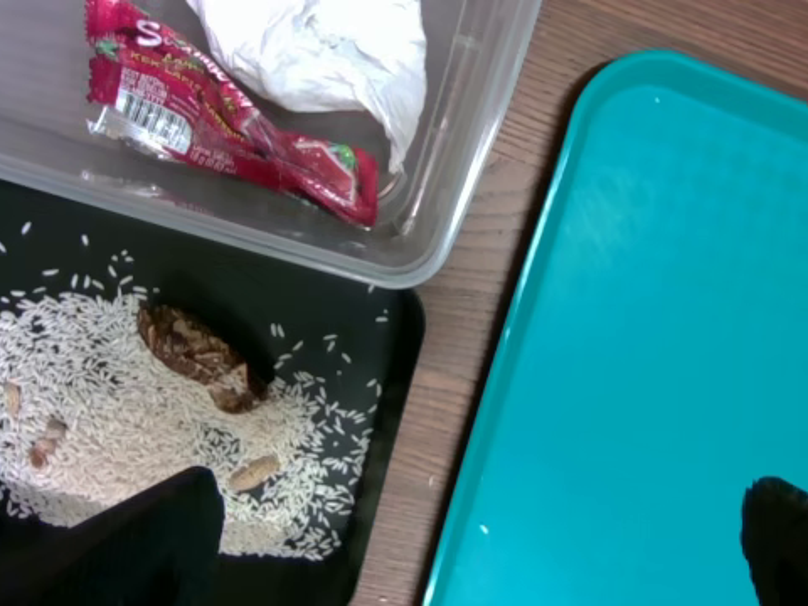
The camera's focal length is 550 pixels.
1. To carry the brown scrap at x=197, y=352 over to the white tissue at x=332, y=49, should the arm head toward the right side of the frame?
Yes
2. Pushing it away from the image centre, which direction does the brown scrap at x=197, y=352 go: right or left?
Left
3. Cropping away the lower part of the picture bit by bit, which of the brown scrap at x=197, y=352 or the red wrapper at x=233, y=125 is the last to remain?
The red wrapper
4. Would the test x > width / 2 evaluate to true for the red wrapper at x=233, y=125?
No
